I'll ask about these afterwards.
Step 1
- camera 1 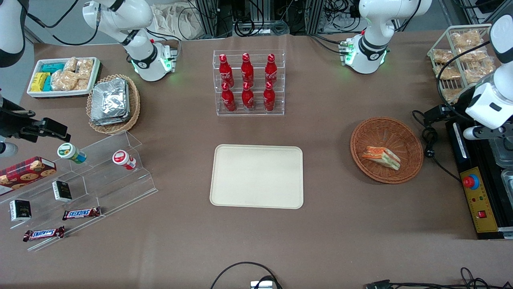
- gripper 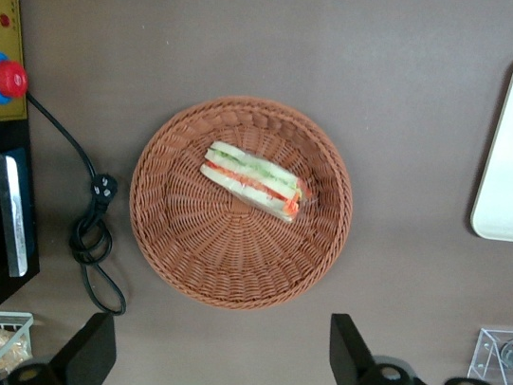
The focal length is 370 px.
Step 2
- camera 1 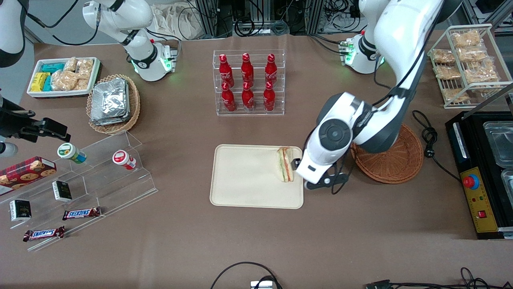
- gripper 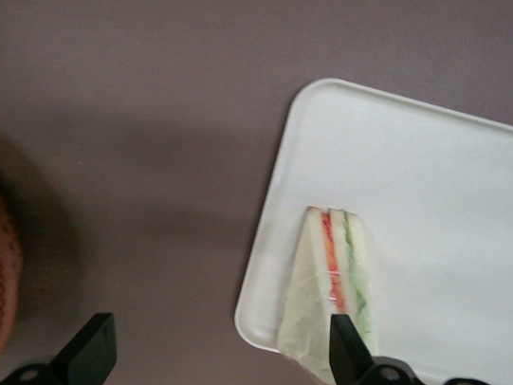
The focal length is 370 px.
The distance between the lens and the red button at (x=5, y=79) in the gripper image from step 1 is 414 mm.
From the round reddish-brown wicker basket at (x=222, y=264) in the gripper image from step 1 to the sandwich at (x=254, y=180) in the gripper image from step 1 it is 174 mm.
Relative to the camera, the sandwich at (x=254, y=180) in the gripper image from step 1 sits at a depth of 432 mm.
